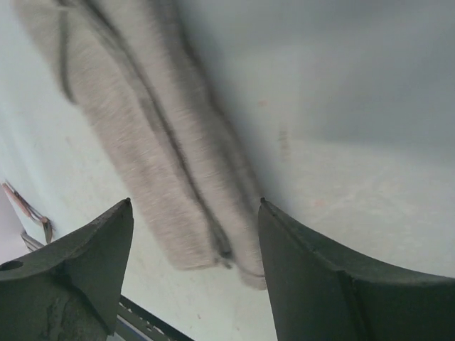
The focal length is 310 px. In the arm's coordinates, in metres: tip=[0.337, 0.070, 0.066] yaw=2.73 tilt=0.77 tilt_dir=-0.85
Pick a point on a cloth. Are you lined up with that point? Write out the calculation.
Cloth: at (108, 42)
Spot straight below the gripper: (260, 157)
Offset right in the picture: about -0.118 m
Offset up in the picture: about 0.053 m
Picture right, in the arm's axes = (cos(yaw), sin(yaw)) = (cos(2.73), sin(2.73)) = (-0.916, 0.400)
Picture up, in the arm's axes = (-sin(yaw), cos(yaw)) = (-0.400, -0.916)
Move = offset right * picture right + offset up * picture up = -0.118 * (-0.916, 0.400) + 0.053 * (-0.400, -0.916) = (0.087, -0.096) m
Goal = tip + move = (0.337, 0.070) + (0.087, -0.096) = (0.424, -0.026) m
Length of the move = sqrt(0.087^2 + (-0.096)^2) = 0.130 m
Lined up (within 0.02 m)? 0.130 >= 0.02, so no
